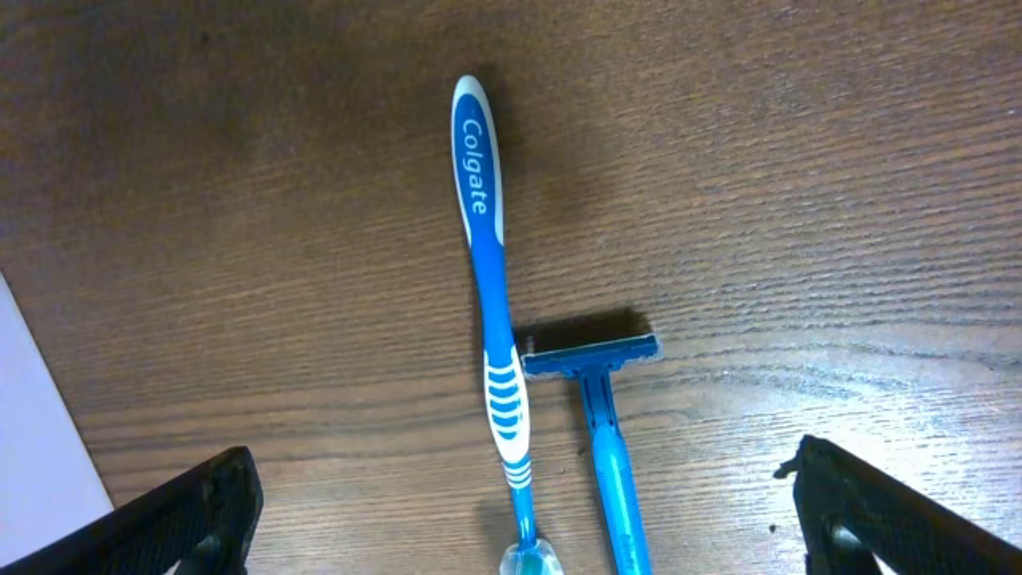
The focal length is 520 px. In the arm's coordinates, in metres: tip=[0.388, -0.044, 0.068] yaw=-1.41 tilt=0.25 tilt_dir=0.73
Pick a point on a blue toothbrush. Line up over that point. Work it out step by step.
Blue toothbrush: at (513, 425)
Spot straight below the gripper: (536, 354)
Gap right in the picture ~ -0.007 m
Gap up in the picture ~ -0.023 m
Picture right, in the arm's axes = (cos(yaw), sin(yaw)) = (cos(-1.41), sin(-1.41)) = (0.160, -0.987)
Picture up, in the arm's axes = (-sin(yaw), cos(yaw)) = (0.987, 0.160)
Move = gap right * picture right + gap up * picture up = -0.007 * (0.160, -0.987) + (-0.023) * (0.987, 0.160) = (-0.024, 0.003) m
Goal = tip + move = (0.388, -0.044) + (-0.024, 0.003) = (0.364, -0.041) m
Length of the move = sqrt((-0.024)**2 + 0.003**2) = 0.024 m
Already lined up (within 0.02 m)? 0.024 >= 0.02, so no
